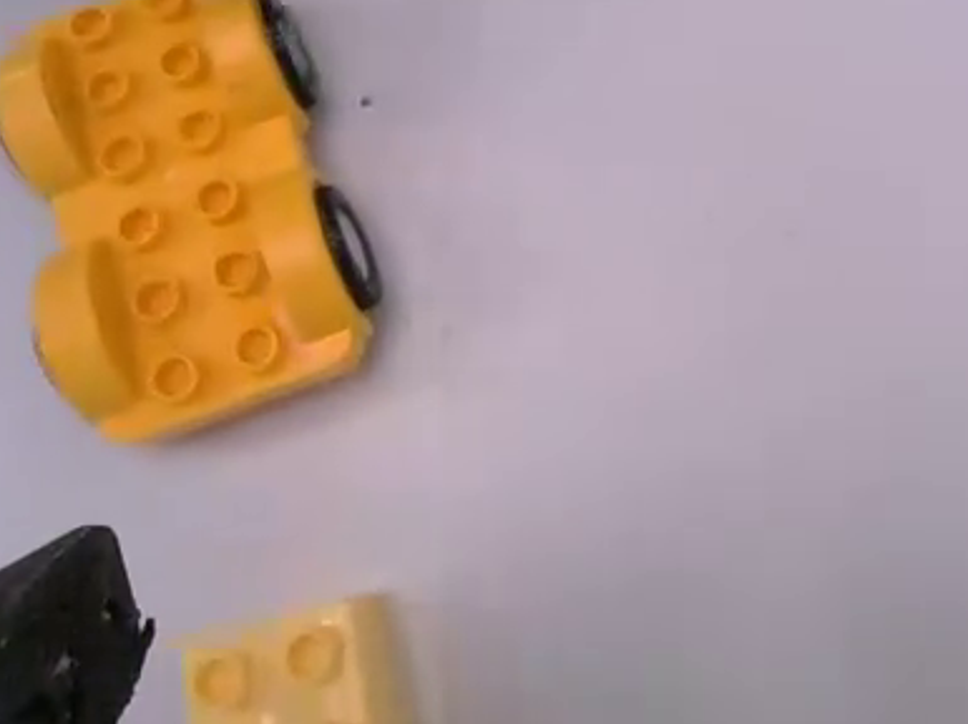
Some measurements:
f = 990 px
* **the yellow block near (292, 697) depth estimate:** 17 centimetres
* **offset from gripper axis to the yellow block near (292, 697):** left: 5 centimetres and down: 7 centimetres
